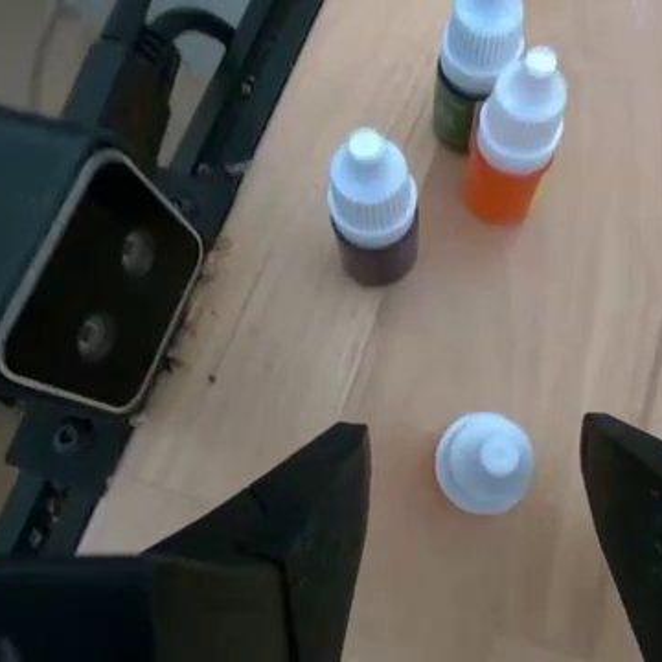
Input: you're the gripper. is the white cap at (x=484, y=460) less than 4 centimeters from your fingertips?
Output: yes
